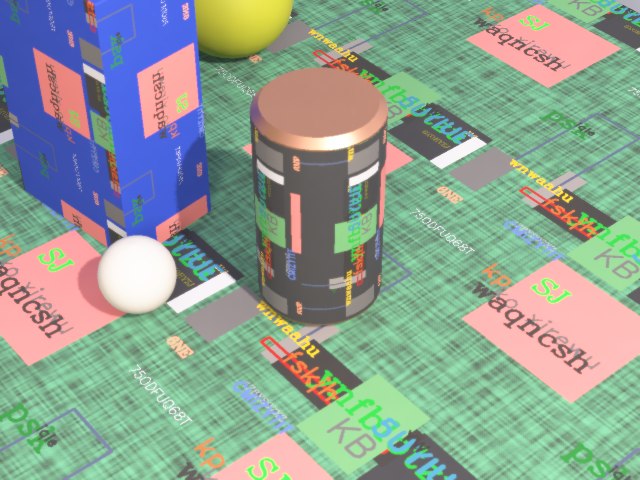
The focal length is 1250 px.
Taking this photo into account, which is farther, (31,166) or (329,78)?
(31,166)

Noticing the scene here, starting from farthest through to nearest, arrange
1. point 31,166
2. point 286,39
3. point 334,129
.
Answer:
point 286,39
point 31,166
point 334,129

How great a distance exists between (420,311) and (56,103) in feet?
0.724

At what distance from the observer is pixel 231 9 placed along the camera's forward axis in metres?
0.791

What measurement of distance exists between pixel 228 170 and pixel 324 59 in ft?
0.438

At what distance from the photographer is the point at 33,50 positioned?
0.643 meters

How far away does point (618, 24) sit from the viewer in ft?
2.864

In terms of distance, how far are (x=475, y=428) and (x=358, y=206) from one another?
12.1cm

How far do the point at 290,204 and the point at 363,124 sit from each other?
0.053 meters

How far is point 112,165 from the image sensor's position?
0.646m

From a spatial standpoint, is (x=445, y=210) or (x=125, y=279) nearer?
(x=125, y=279)

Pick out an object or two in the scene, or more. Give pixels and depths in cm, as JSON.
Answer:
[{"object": "ball", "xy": [136, 274], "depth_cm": 63.2}]

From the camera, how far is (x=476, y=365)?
0.631 meters

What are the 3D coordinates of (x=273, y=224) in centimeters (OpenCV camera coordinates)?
(-2.3, -0.8, 61.3)

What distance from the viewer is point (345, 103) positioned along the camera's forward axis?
0.593 meters

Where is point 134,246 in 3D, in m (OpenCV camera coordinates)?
(-0.095, 0.003, 0.638)

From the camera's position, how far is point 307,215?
1.964 ft

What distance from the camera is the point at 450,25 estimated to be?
873 mm
